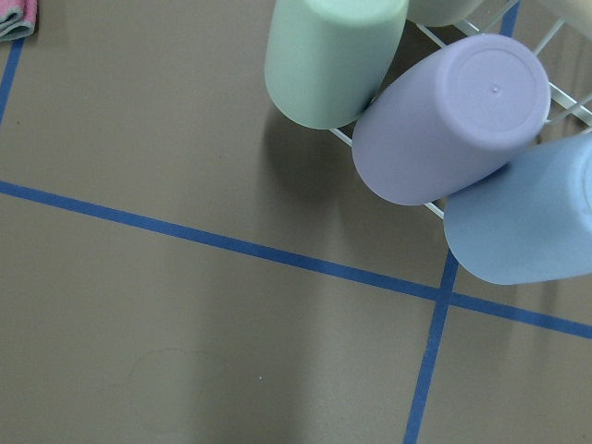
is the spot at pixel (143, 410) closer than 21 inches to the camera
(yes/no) Yes.
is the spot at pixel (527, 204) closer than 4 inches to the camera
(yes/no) No.
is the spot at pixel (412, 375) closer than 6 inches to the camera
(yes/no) No.
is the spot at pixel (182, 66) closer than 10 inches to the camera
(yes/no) No.
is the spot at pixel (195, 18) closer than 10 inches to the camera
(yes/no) No.
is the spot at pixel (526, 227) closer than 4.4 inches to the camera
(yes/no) No.
